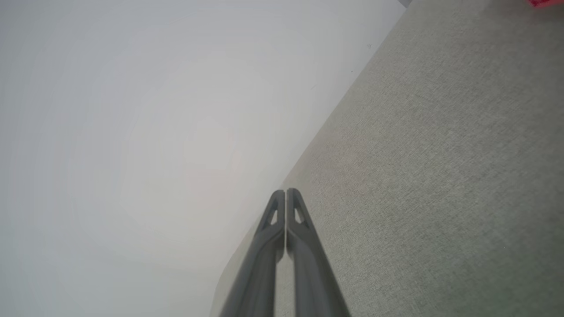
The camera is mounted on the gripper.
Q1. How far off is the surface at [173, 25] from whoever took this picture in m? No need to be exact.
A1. 0.46

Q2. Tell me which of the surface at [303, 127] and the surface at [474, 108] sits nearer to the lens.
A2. surface at [474, 108]

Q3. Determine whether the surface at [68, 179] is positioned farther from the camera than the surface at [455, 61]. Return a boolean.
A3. True

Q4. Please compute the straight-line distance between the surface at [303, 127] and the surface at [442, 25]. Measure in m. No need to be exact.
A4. 0.41

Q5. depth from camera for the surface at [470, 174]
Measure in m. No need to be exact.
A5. 0.15

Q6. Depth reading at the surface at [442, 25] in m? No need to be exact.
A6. 0.23

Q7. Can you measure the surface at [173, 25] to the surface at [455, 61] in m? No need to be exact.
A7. 0.52

